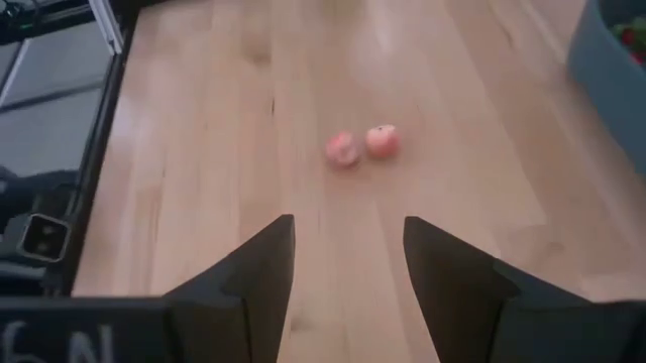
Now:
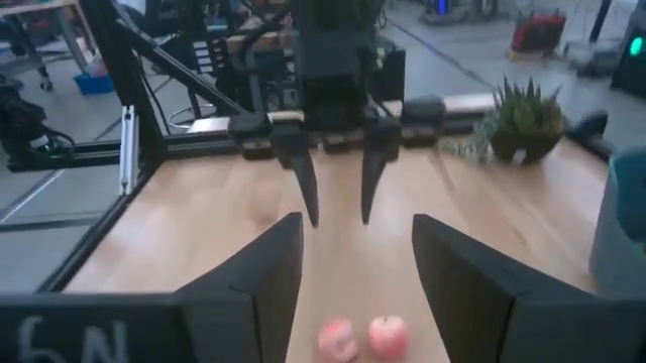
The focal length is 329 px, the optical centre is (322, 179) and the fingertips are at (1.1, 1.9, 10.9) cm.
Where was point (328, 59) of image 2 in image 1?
out of view
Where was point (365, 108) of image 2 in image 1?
out of view
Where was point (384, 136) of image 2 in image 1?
out of view
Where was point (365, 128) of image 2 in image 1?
out of view
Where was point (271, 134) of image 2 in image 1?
out of view
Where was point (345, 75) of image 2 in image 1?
out of view
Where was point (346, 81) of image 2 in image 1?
out of view
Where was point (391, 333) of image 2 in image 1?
[385, 139]
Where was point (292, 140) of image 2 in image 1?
out of view
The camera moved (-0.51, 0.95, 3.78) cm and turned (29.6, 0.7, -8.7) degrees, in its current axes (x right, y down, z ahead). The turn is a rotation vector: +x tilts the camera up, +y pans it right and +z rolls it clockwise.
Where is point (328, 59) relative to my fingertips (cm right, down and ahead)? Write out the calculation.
In image 1: out of view, so can't triangulate
Depth by eye: about 24.5 cm
Right of the camera = (x - centre x) * depth / focal length = (328 - 322) * 24.5 / 329 = 0.4 cm
Down from the camera = (y - centre y) * depth / focal length = (59 - 179) * 24.5 / 329 = -8.9 cm
From the fingertips = (right, down, depth) - fingertips = (0.4, -8.9, 24.5) - (1.1, 1.9, 10.9) = (-0.7, -10.8, 13.6) cm
Is that point where the fingertips would close? no
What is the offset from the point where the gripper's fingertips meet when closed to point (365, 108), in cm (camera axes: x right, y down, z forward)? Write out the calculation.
In image 1: out of view, so can't triangulate
Depth by eye: about 28.2 cm
Right of the camera = (x - centre x) * depth / focal length = (365 - 322) * 28.2 / 329 = 3.7 cm
Down from the camera = (y - centre y) * depth / focal length = (108 - 179) * 28.2 / 329 = -6.1 cm
From the fingertips = (right, down, depth) - fingertips = (3.7, -6.1, 28.2) - (1.1, 1.9, 10.9) = (2.6, -8.0, 17.3) cm
Is that point where the fingertips would close? no
